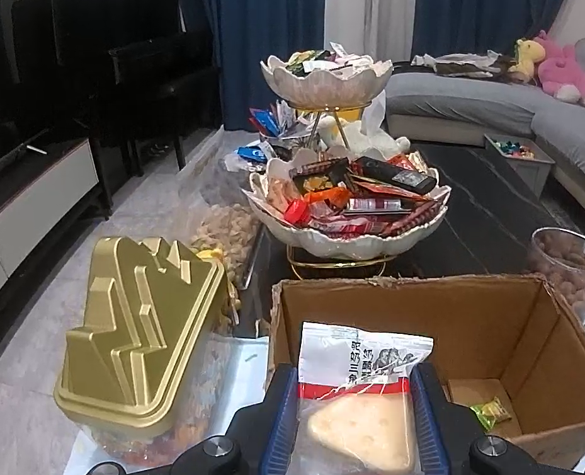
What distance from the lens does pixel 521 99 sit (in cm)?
161.0

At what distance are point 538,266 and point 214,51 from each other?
8.209 feet

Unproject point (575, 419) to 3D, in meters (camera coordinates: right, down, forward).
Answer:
(0.215, 0.138, 0.215)

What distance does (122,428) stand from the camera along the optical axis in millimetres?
258

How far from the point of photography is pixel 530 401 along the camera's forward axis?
11.33 inches

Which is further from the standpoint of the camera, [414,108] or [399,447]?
[414,108]

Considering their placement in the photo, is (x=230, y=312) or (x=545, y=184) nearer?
(x=230, y=312)

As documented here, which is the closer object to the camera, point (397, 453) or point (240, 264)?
point (397, 453)

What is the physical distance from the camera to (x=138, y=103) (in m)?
1.797

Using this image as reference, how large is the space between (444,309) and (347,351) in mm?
214

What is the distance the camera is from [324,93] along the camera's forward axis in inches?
19.48

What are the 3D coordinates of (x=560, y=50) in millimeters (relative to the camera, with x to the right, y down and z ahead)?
(1642, -1273, 1842)

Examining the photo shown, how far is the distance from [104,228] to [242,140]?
109.5 cm

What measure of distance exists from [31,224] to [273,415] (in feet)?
4.607

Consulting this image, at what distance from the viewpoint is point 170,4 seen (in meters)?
2.219

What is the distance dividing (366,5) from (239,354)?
92.12 inches

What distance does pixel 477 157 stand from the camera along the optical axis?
3.025 ft

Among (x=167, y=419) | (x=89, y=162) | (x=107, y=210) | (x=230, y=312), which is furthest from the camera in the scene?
(x=107, y=210)

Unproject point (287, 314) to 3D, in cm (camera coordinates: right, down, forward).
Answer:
(-0.5, 6.2, 31.0)

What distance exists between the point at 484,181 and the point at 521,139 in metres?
1.134

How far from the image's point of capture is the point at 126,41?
188.5 cm

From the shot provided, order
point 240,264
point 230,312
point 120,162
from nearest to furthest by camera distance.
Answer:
point 230,312 → point 240,264 → point 120,162

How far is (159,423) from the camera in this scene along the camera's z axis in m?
0.258
